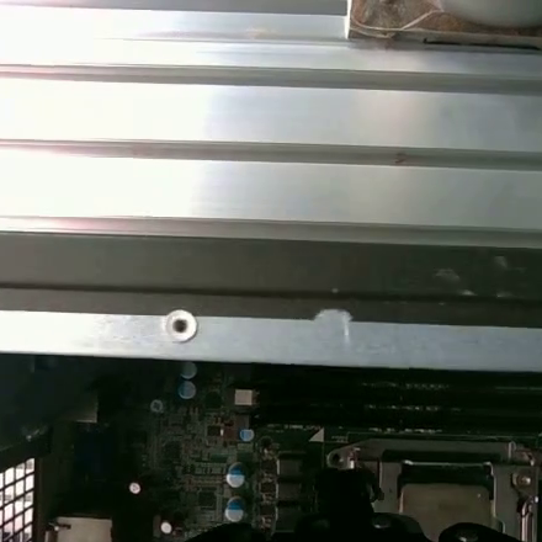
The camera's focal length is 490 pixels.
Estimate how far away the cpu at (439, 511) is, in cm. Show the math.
Real size ≈ 4.0 cm
Edge pixels: (398, 511), (490, 511)
Apparent size = 490 - 398 = 92 px
Distance from the camera = focal length × real size / apparent size = 490 × 4.0 / 92 = 21.3 cm
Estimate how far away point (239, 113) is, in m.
0.25
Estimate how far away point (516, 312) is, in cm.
7.3
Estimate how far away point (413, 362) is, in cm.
7.3
